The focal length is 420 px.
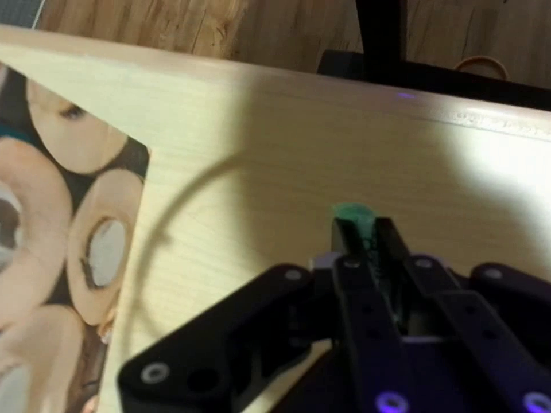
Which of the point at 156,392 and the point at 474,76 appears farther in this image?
the point at 474,76

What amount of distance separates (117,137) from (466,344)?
0.276 m

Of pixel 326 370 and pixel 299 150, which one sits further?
pixel 299 150

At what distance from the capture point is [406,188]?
0.287 meters

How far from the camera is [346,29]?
1.159 meters

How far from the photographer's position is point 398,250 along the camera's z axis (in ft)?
0.462

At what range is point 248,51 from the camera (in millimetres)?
1234

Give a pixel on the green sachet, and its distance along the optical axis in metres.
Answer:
(354, 211), 0.168 metres

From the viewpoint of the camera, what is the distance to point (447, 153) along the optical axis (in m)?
0.282

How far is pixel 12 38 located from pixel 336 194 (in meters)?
0.350

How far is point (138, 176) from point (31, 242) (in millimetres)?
103

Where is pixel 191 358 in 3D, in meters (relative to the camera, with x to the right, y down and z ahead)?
(-0.017, 0.032, 0.089)

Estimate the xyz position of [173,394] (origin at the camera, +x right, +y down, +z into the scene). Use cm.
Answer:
(-2.0, 3.6, 8.1)

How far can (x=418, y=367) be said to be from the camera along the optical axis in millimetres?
87

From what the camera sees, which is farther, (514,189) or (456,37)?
(456,37)

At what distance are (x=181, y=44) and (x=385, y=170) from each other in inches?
46.24

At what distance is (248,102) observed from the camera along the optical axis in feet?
1.086

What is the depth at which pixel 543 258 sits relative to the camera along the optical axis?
0.257m
